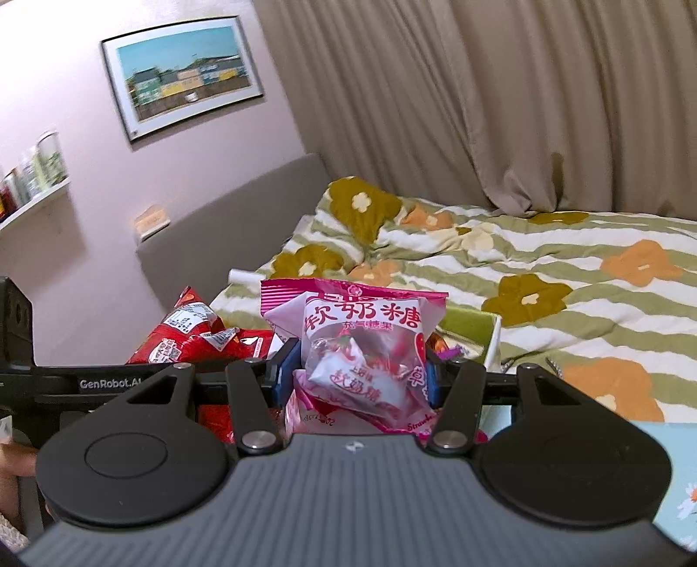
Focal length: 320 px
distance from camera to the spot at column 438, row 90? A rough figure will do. 118 cm
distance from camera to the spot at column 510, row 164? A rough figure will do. 119 cm
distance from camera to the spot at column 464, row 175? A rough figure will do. 138 cm
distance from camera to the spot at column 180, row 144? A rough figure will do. 117 cm
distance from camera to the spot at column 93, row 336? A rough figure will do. 92 cm
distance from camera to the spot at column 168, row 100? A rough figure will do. 108 cm
